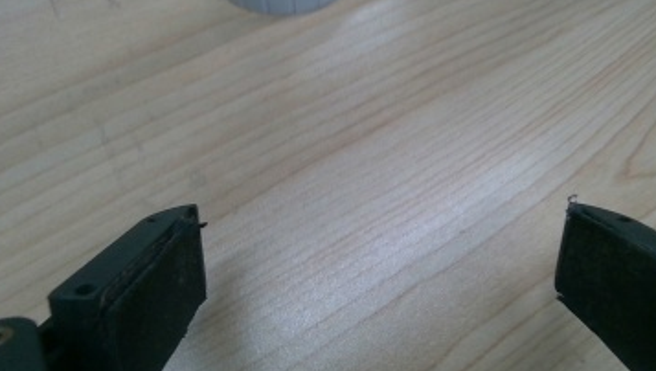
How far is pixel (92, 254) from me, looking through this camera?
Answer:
11.3 centimeters.
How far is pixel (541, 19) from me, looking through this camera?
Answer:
15.7 centimeters.
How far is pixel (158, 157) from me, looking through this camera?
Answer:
12.8 centimeters.
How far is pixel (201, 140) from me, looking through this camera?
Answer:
13.1 centimeters.
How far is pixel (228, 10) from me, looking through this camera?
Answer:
16.1 centimeters.
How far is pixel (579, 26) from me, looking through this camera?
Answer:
15.5 centimeters.
